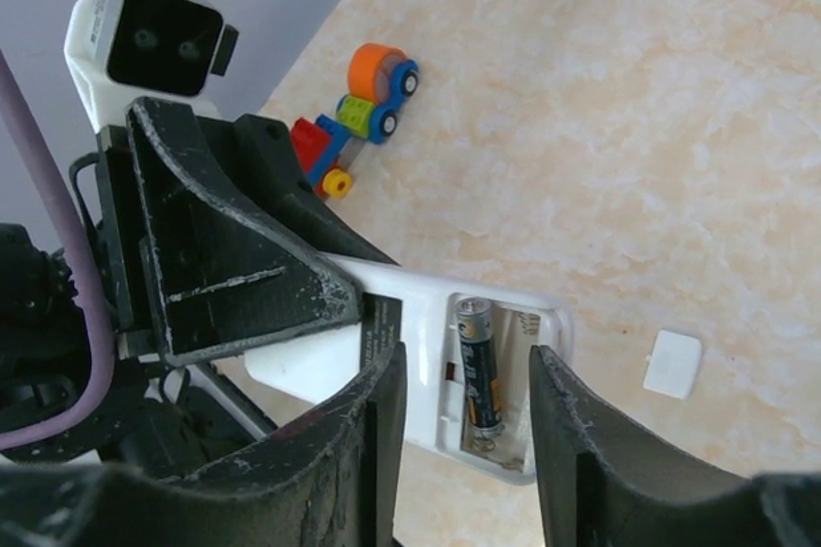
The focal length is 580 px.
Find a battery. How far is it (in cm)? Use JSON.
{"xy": [472, 308], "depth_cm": 15.6}
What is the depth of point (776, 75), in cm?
48.7
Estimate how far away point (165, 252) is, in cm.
20.7
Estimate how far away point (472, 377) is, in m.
0.158
